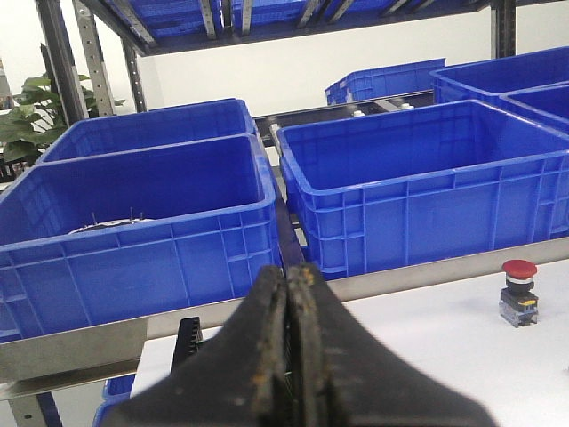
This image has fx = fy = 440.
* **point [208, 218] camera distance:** 57 cm.
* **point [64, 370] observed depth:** 62 cm.
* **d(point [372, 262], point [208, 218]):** 25 cm.
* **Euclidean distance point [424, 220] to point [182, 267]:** 35 cm.
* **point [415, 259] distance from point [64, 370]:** 53 cm.
